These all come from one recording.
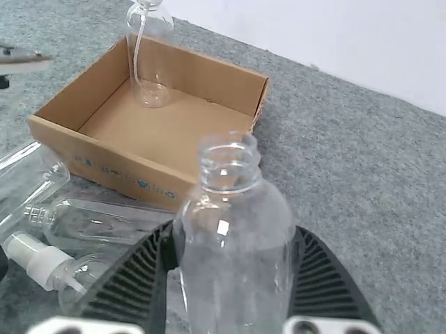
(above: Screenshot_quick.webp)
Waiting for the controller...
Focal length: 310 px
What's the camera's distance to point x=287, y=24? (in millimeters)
467

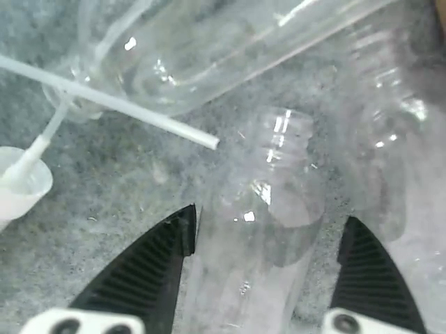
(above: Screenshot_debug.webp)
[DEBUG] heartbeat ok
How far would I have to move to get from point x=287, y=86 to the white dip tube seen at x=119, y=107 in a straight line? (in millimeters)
65

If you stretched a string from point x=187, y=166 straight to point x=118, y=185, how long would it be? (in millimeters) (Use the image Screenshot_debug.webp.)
29

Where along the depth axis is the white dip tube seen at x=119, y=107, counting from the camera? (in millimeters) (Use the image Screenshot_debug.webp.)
116

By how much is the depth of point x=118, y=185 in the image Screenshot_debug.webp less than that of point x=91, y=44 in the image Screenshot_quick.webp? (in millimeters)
312

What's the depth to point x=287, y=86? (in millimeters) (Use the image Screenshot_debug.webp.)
124

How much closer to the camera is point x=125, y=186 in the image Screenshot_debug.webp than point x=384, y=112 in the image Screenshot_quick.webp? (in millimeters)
308

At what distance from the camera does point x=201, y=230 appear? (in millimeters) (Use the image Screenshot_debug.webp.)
131

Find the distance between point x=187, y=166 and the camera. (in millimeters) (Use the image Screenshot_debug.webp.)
130

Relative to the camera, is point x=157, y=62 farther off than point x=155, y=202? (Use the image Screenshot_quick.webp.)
yes

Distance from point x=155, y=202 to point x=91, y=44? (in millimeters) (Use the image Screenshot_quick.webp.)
290

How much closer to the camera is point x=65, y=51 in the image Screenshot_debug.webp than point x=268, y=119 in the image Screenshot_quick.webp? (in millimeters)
281

